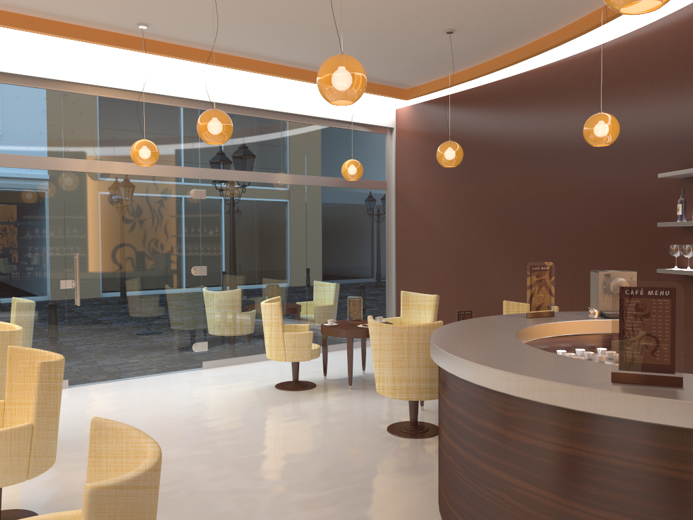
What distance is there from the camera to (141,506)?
1.80m

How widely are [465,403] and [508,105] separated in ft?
18.8

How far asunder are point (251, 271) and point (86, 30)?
11.6ft

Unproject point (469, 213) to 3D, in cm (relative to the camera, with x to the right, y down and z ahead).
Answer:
(173, -65, 846)

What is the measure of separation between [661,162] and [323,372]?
14.1 ft

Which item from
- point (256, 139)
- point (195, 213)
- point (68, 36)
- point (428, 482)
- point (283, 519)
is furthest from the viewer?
point (256, 139)

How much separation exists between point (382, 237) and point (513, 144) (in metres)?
2.75

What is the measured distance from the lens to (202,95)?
304 inches

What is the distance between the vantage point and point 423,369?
4.96 metres

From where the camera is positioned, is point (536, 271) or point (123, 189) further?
point (123, 189)

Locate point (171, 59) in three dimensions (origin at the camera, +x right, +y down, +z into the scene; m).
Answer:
(-2.11, -2.41, 7.25)

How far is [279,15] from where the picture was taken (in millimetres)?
6163

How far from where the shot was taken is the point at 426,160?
9.14 m

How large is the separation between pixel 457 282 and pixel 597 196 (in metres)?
2.59

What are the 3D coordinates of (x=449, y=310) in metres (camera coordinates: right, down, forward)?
(1.52, 0.74, 8.82)

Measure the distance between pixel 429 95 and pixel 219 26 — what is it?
3.69 m

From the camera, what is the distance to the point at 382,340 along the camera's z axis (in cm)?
506

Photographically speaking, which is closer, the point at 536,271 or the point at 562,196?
the point at 536,271

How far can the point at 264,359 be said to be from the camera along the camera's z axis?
27.7 feet

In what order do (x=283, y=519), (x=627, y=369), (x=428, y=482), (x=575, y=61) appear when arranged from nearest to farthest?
(x=627, y=369), (x=283, y=519), (x=428, y=482), (x=575, y=61)

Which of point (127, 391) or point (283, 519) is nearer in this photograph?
point (283, 519)

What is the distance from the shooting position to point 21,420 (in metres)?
3.82

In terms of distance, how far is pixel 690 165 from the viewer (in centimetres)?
543
